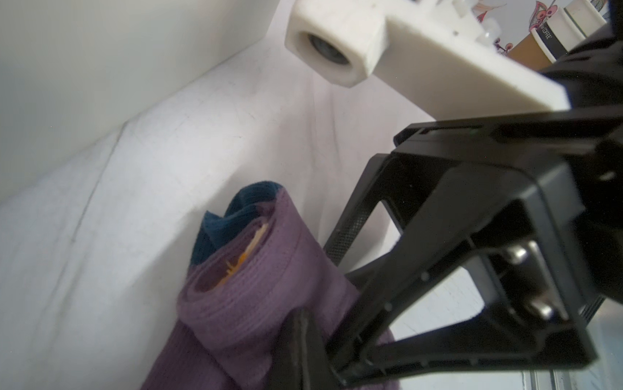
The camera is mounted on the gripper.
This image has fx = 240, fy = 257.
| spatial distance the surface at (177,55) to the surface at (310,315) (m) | 0.120 |
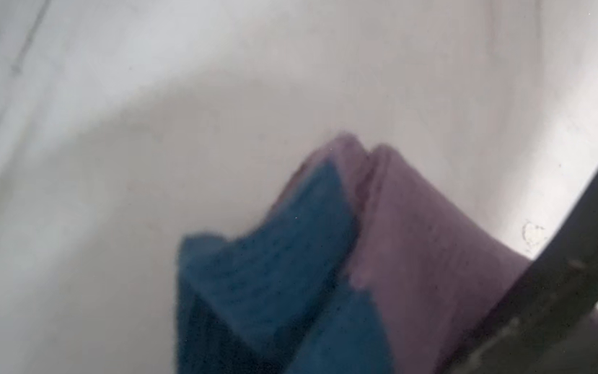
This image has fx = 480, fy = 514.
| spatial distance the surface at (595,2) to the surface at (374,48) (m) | 0.117 |
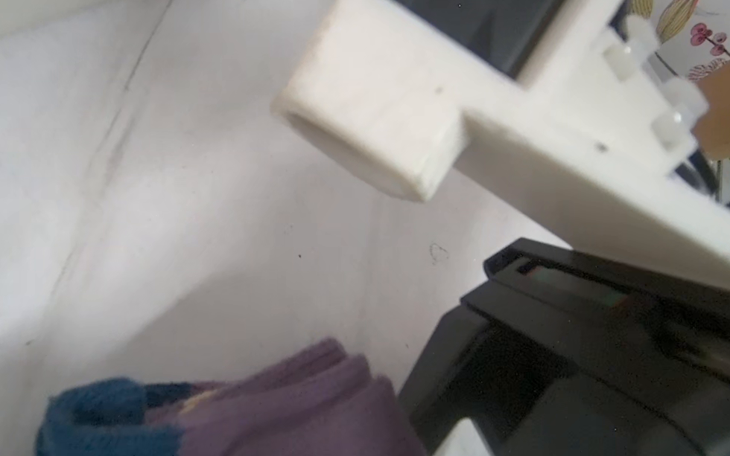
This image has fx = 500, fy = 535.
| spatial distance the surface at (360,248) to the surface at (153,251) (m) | 0.077 |
